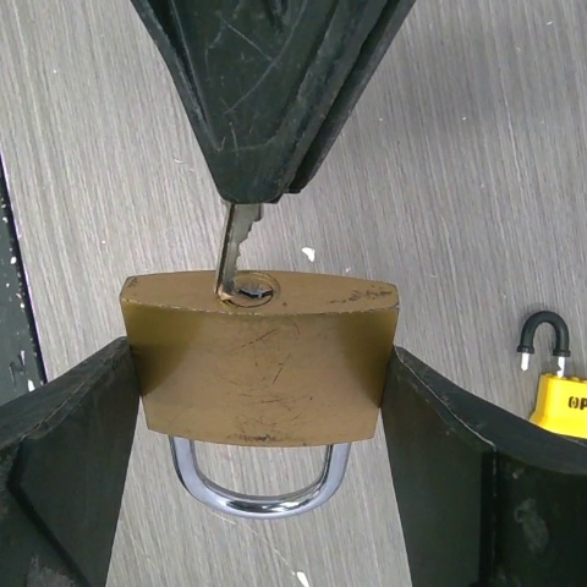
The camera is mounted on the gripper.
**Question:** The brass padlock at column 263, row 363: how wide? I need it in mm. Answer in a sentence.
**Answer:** A grasp on the brass padlock at column 263, row 363 requires a jaw opening of about 65 millimetres.

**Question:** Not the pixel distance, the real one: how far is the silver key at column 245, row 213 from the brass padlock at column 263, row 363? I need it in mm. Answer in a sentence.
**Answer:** Between the silver key at column 245, row 213 and the brass padlock at column 263, row 363, the distance is 39 millimetres.

